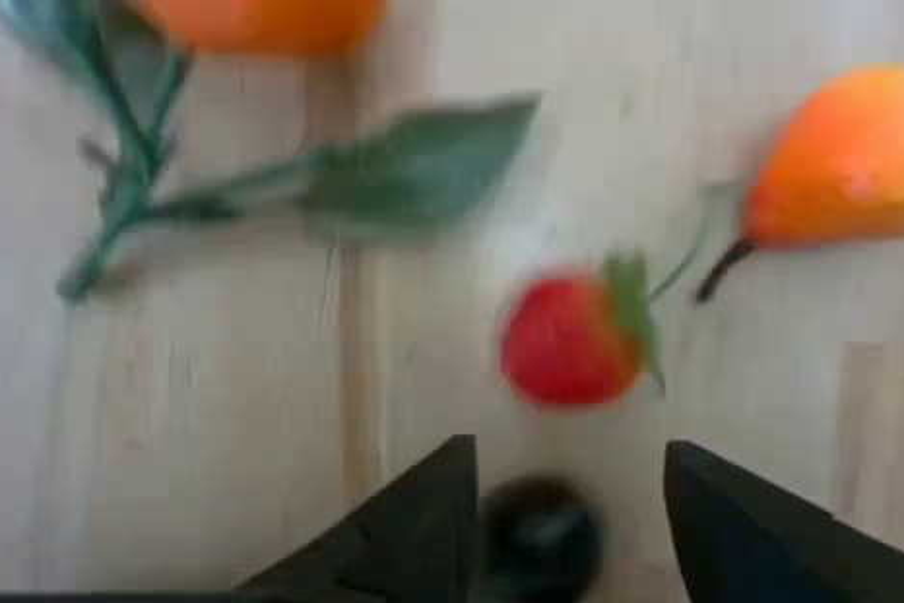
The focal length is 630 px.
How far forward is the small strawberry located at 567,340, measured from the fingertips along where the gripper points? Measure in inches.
0.6 inches.
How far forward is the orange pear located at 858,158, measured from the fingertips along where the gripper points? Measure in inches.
0.5 inches.
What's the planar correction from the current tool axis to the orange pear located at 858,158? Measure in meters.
Right 0.047 meters, up 0.051 meters.
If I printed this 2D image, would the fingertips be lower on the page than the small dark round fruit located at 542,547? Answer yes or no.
No.
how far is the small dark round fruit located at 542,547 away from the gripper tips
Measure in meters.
0.020 meters.
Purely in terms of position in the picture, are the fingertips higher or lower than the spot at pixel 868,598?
Higher.
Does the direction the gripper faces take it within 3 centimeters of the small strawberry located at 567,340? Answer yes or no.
Yes.
